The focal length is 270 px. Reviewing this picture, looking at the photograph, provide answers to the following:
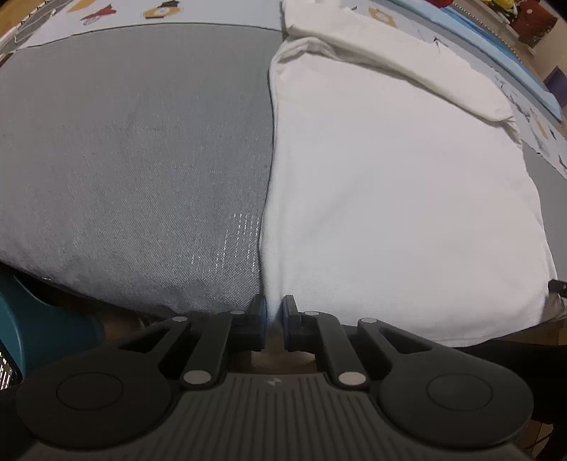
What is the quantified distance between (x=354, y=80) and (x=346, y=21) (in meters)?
0.186

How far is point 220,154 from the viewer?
198 mm

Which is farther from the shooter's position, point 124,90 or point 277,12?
point 277,12

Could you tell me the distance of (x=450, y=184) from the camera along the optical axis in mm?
235

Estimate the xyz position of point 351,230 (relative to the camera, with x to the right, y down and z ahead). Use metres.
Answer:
(0.056, -0.005, 0.196)

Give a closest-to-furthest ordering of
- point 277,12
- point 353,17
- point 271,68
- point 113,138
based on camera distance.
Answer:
point 113,138 < point 271,68 < point 277,12 < point 353,17

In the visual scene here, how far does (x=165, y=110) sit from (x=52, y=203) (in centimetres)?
13.0

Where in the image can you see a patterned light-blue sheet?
[149,13]

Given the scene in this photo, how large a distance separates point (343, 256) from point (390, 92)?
0.223 meters

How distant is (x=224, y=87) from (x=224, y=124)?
51 millimetres

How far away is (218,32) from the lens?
250mm

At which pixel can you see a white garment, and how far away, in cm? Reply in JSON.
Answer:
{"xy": [400, 198], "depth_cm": 21.5}

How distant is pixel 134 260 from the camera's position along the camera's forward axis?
0.164 metres

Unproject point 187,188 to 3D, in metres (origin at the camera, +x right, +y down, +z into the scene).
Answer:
(-0.066, -0.036, 0.185)

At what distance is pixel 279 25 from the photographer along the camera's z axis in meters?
0.276

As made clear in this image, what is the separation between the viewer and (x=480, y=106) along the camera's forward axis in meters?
0.322

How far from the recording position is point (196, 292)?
0.545 feet

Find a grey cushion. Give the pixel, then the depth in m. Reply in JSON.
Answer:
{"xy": [134, 159], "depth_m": 0.185}

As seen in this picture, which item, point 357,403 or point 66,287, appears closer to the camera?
point 357,403

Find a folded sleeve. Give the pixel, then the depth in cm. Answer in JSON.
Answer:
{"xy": [408, 64], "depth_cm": 29.7}

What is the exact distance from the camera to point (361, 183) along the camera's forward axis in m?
0.212
